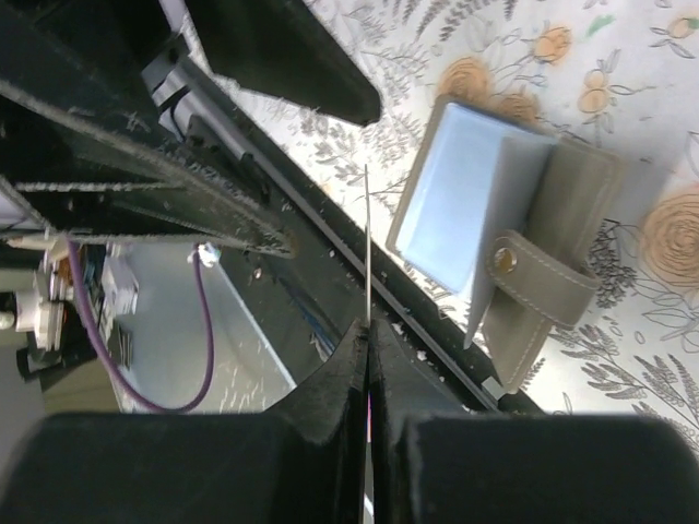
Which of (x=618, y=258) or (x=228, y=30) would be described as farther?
(x=618, y=258)

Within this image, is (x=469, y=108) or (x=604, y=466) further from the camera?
(x=469, y=108)

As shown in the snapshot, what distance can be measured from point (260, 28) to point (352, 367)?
4.76 inches

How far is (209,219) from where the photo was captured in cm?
14.0

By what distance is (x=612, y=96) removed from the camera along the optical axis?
0.209 meters

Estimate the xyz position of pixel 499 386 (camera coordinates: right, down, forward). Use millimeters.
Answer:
(86, 71, 264)

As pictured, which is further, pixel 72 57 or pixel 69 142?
pixel 69 142

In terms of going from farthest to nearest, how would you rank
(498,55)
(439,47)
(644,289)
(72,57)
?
(439,47)
(498,55)
(644,289)
(72,57)

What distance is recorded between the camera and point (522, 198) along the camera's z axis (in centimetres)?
19.5

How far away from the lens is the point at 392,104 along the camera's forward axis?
318mm

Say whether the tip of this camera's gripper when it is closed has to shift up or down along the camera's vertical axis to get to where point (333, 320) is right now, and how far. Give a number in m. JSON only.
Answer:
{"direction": "down", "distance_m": 0.026}

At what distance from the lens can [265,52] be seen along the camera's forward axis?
0.545ft

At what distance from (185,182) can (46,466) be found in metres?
0.104

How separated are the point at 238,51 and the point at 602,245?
177mm

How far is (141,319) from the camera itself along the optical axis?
29.33 inches

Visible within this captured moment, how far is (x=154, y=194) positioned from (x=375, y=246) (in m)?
0.207

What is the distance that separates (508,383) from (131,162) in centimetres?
16.1

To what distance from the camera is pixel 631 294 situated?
0.670 feet

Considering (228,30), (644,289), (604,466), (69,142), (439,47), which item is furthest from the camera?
(439,47)

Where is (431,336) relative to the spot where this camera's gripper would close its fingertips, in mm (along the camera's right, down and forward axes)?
(46, 28, 151)

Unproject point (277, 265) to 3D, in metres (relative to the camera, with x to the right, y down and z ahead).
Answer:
(-0.064, 0.004, 0.429)

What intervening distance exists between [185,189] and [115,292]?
725mm

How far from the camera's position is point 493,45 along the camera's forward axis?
258mm

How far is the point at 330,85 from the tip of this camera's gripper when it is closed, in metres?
0.083

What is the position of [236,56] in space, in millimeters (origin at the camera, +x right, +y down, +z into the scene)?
(-41, -75, 175)

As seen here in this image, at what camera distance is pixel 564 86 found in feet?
0.744

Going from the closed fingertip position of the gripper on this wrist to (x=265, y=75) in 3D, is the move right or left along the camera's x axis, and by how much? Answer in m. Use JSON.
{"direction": "left", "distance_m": 0.037}
